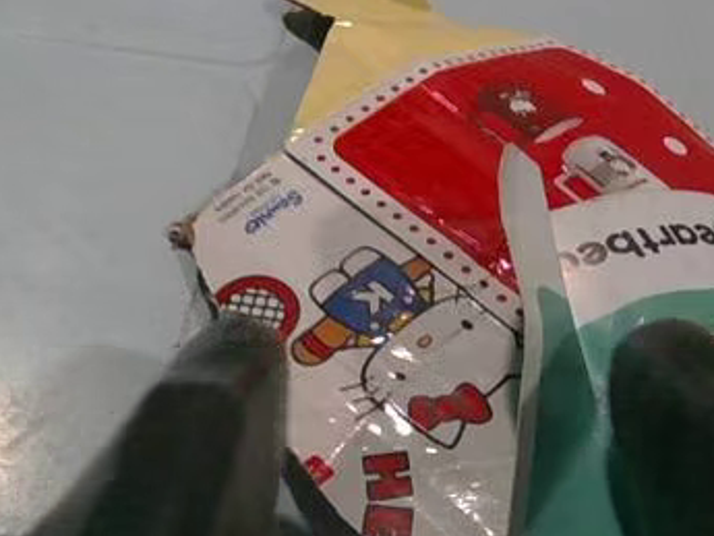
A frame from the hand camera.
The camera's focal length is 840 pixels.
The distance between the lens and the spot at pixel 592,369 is 4.3 in.
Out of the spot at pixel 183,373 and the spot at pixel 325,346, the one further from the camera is the spot at pixel 325,346.
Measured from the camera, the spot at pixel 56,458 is 4.5 in away.
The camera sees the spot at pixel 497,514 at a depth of 4.1 in.
